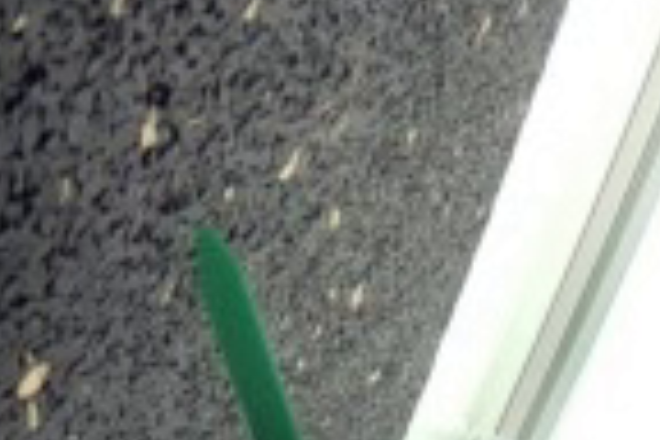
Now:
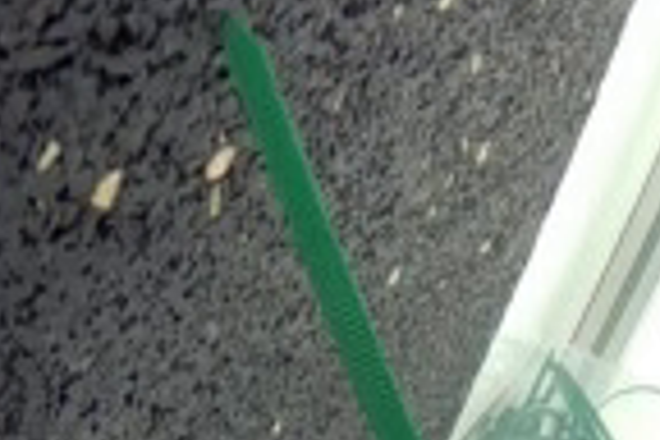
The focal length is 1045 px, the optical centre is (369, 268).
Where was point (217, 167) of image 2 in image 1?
[30, 386]
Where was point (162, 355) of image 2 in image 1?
out of view
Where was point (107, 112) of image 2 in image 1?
out of view
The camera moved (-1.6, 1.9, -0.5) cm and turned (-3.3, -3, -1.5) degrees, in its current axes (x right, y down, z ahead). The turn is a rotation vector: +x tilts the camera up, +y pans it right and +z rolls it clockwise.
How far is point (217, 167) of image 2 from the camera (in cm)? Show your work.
In image 1: (30, 386)
Lens distortion: too large to triangulate
Depth by eye ≈ 13.0 cm
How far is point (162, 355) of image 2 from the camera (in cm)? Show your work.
In image 1: out of view, so can't triangulate
Depth by eye ≈ 14.2 cm
